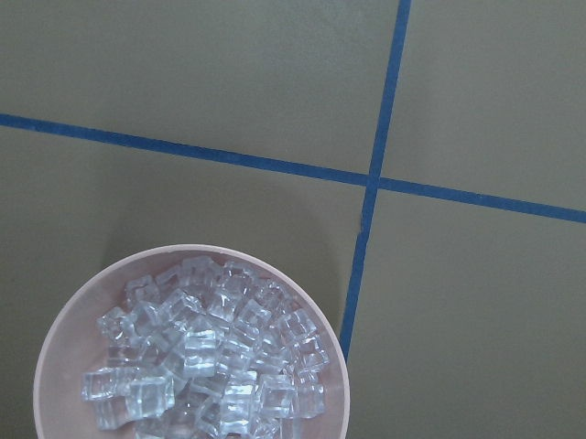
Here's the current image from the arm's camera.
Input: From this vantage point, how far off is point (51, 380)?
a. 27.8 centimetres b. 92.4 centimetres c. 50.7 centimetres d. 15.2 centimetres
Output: a. 27.8 centimetres
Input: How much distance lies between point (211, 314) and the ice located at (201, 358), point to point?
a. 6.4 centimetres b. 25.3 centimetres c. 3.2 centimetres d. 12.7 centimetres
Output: c. 3.2 centimetres
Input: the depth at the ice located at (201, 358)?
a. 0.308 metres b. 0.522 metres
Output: a. 0.308 metres
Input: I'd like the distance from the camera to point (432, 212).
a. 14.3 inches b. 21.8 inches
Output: a. 14.3 inches
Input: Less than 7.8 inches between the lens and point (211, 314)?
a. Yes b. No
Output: b. No
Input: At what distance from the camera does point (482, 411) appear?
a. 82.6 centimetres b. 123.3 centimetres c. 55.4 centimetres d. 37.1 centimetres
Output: d. 37.1 centimetres
